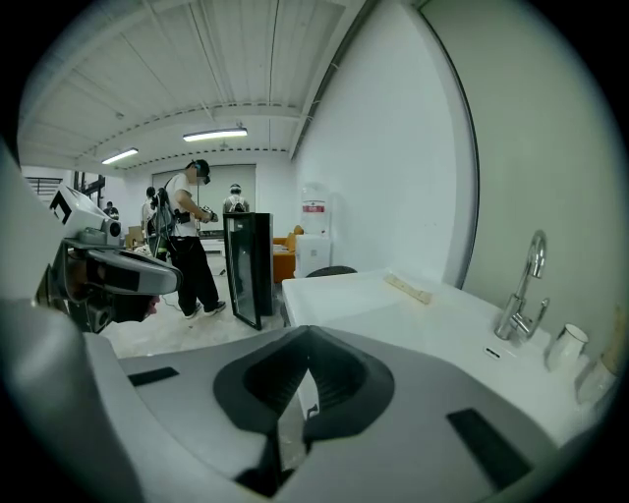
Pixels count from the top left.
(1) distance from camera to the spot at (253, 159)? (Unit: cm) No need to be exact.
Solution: 321
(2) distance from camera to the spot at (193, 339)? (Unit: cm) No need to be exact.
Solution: 96
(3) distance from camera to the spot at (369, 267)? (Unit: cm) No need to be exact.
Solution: 85
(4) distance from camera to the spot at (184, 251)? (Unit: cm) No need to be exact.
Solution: 101
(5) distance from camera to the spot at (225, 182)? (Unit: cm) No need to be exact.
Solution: 323
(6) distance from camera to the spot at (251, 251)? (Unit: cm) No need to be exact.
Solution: 103
